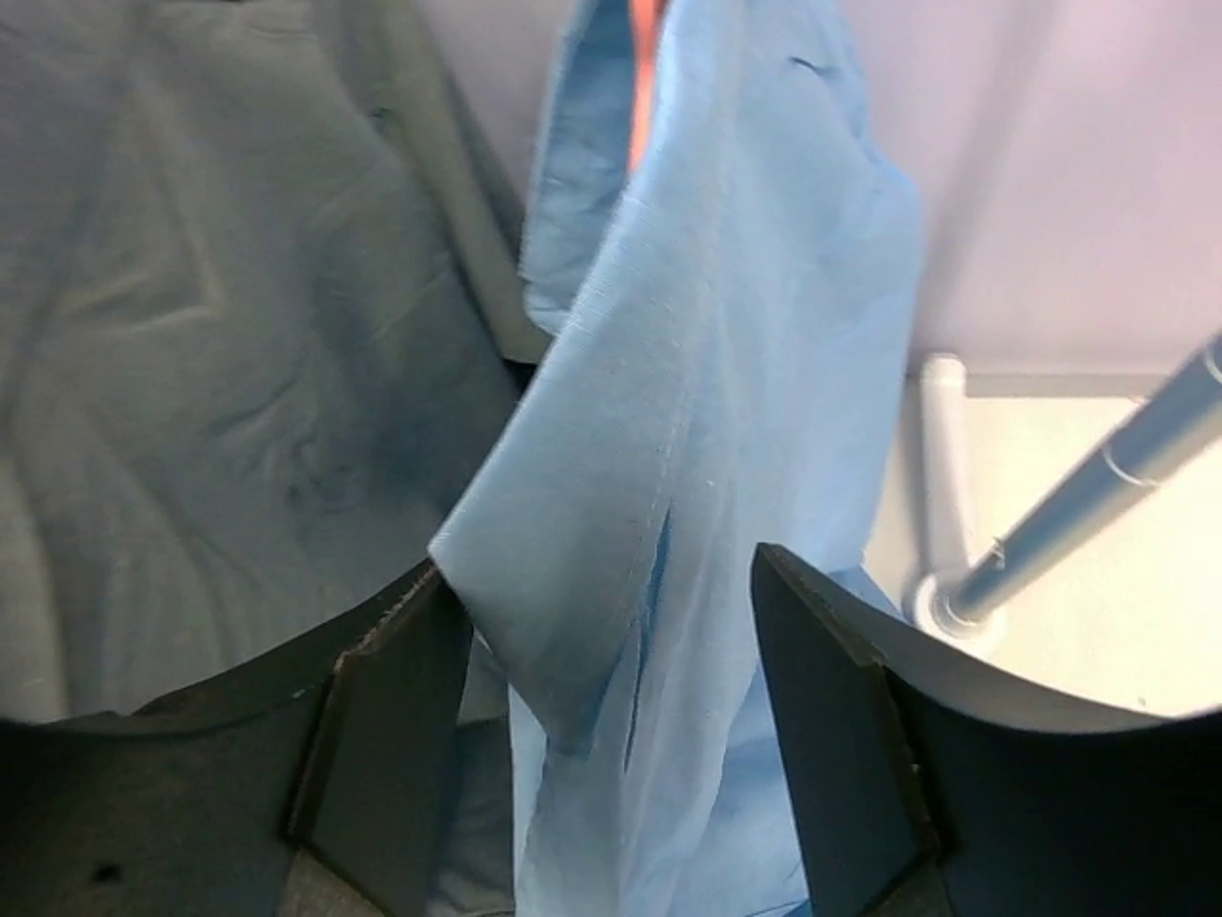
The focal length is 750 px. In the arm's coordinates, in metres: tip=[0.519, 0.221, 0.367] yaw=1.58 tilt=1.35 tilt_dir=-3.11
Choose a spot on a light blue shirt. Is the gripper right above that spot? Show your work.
Light blue shirt: at (676, 377)
Where the gripper would land: (609, 564)
Gap right in the image: about 0.015 m
Gap up in the image: about 0.016 m
Image right, in the arm's axes = (cos(yaw), sin(yaw)) = (cos(1.58), sin(1.58)) = (-0.009, 1.000)
Image up, in the arm's axes = (-sin(yaw), cos(yaw)) = (-1.000, -0.009)
Move = gap right * image right + gap up * image up = 0.015 * (-0.009, 1.000) + 0.016 * (-1.000, -0.009) = (-0.016, 0.015) m
New position = tip + move = (0.519, 0.221) + (-0.016, 0.015) = (0.503, 0.236) m
Distance to move = sqrt((-0.016)^2 + 0.015^2) = 0.022 m
Lined up (within 0.02 m)? 0.022 >= 0.02, so no
